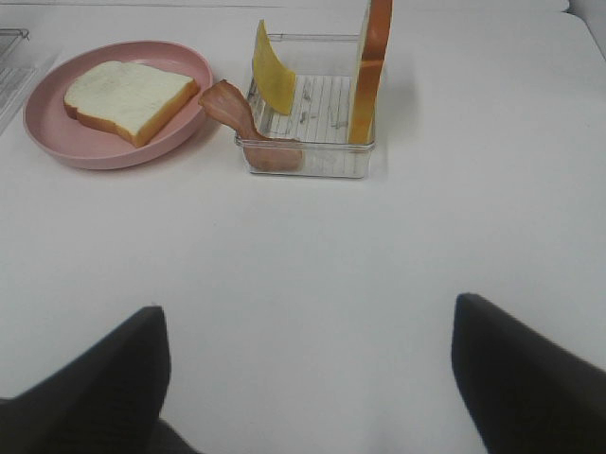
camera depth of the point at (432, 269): 400 mm
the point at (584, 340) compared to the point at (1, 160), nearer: the point at (584, 340)
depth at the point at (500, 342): 95 mm
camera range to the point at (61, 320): 383 mm
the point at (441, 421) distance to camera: 323 mm
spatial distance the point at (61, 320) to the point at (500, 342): 376 mm
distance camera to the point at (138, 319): 107 mm
